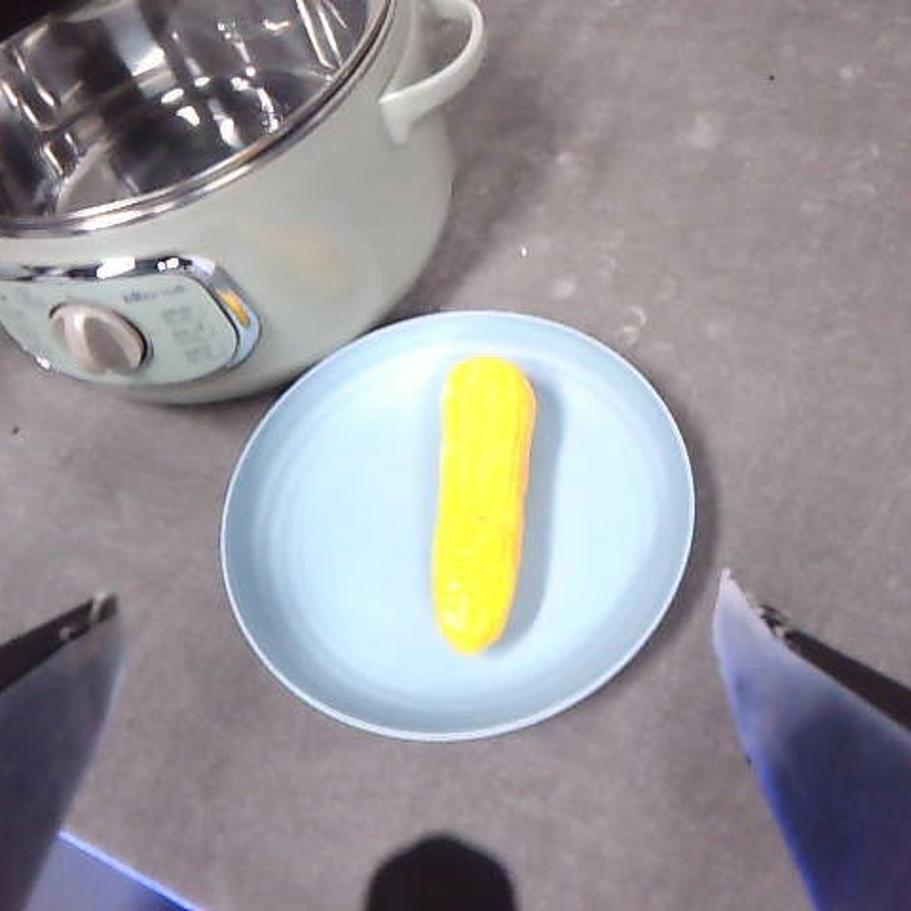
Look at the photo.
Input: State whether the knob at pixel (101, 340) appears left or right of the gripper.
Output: left
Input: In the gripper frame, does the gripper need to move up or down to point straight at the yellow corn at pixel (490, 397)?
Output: down
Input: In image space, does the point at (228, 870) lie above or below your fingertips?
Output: Below
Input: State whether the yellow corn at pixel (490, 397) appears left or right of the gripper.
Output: right
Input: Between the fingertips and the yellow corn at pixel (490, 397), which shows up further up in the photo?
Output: The yellow corn at pixel (490, 397)
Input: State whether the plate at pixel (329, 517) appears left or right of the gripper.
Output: left
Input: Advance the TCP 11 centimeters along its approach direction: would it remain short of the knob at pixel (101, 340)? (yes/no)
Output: Yes
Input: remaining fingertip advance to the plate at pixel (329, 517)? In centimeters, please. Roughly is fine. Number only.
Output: 24
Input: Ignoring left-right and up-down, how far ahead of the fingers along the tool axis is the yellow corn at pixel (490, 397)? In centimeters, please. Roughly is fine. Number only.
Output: 23
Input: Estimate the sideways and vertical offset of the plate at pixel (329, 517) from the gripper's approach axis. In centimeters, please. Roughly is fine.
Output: left by 4, then down by 9
